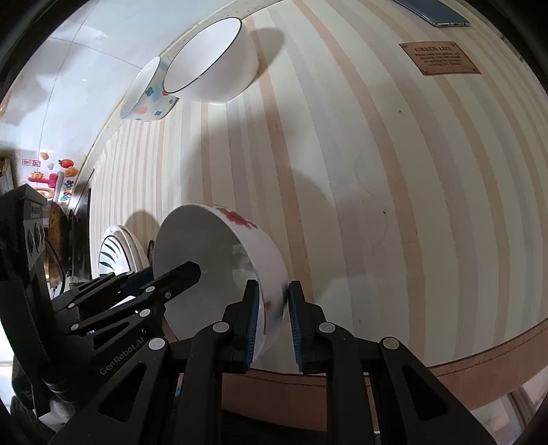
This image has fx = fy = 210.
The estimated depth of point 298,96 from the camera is 163mm.
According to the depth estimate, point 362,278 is 138mm from the camera.
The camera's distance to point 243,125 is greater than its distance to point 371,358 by 130mm.
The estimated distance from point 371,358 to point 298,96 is 199mm.
